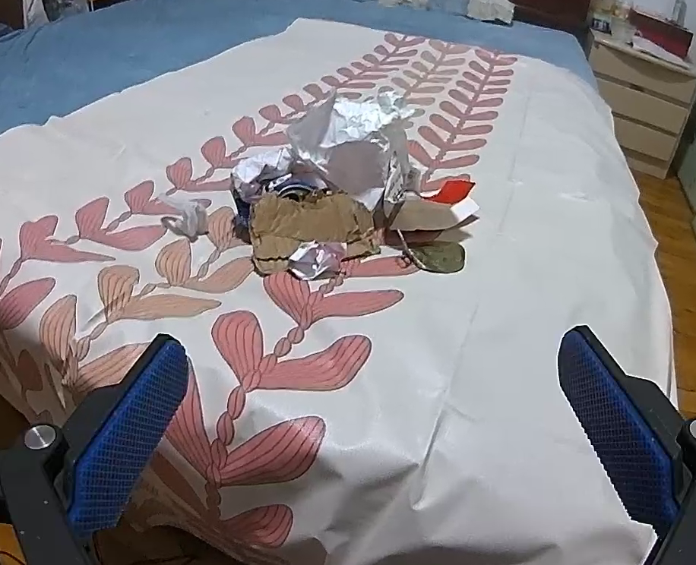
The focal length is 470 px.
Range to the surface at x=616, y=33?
147.5 cm
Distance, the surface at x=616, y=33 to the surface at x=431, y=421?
192.5 cm
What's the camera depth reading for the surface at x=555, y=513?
23.9 cm
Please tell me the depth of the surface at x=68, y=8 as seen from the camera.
165.1 cm
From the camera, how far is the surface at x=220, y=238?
41.5 cm
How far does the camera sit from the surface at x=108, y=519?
7.8 cm
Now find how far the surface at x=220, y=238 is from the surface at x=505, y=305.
25.7 cm
